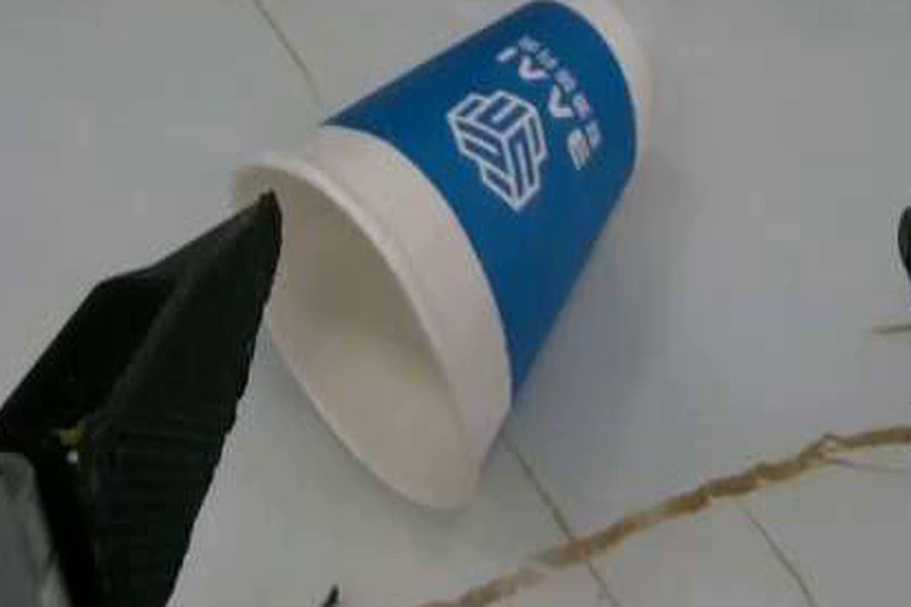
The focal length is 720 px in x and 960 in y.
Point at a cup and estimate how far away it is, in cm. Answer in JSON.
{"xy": [446, 206], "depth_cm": 16.3}
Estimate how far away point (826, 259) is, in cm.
23.7
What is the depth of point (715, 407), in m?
0.211
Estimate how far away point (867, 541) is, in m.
0.187
